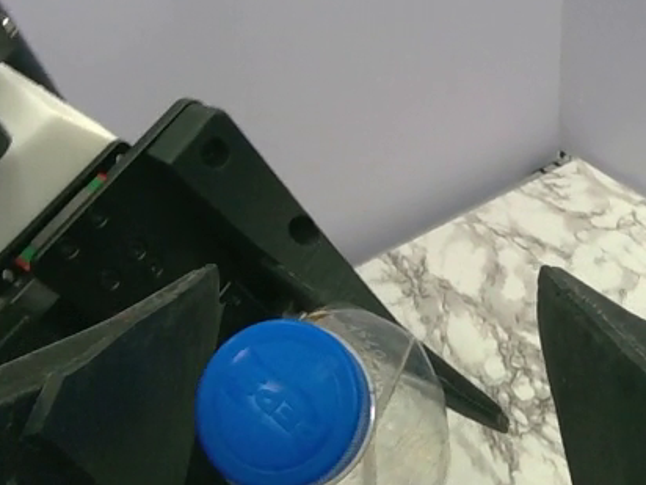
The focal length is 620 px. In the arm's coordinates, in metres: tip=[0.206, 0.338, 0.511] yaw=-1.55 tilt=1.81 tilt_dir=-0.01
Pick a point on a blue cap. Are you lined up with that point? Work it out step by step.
Blue cap: pixel (281, 394)
Going straight down, the gripper lands at: (387, 339)
Offset right in the picture ≈ -0.012 m
Offset up in the picture ≈ -0.046 m
Picture right, in the arm's axes = (cos(yaw), sin(yaw)) = (cos(-1.55), sin(-1.55)) = (0.021, -1.000)
Picture up, in the arm's axes = (-sin(yaw), cos(yaw)) = (1.000, 0.021)
Move = offset right · picture right + offset up · picture up = -0.012 · (0.021, -1.000) + (-0.046) · (1.000, 0.021) = (-0.046, 0.011) m
Target = tip + move = (0.206, 0.338) + (-0.046, 0.011) = (0.160, 0.349) m
Distance to move = √((-0.046)² + 0.011²) = 0.047 m
Lined up (within 0.02 m)? 0.047 ≥ 0.02, so no
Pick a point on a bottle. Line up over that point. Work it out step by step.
Bottle: pixel (323, 412)
Going straight down, the gripper lands at: (387, 339)
Offset right in the picture ≈ -0.005 m
Offset up in the picture ≈ -0.047 m
Picture right, in the arm's axes = (cos(yaw), sin(yaw)) = (cos(-1.55), sin(-1.55)) = (0.021, -1.000)
Picture up, in the arm's axes = (-sin(yaw), cos(yaw)) = (1.000, 0.021)
Move = offset right · picture right + offset up · picture up = -0.005 · (0.021, -1.000) + (-0.047) · (1.000, 0.021) = (-0.047, 0.004) m
Target = tip + move = (0.206, 0.338) + (-0.047, 0.004) = (0.159, 0.342) m
Distance to move = √((-0.047)² + 0.004²) = 0.047 m
Already lined up (within 0.02 m)? 0.047 ≥ 0.02, so no
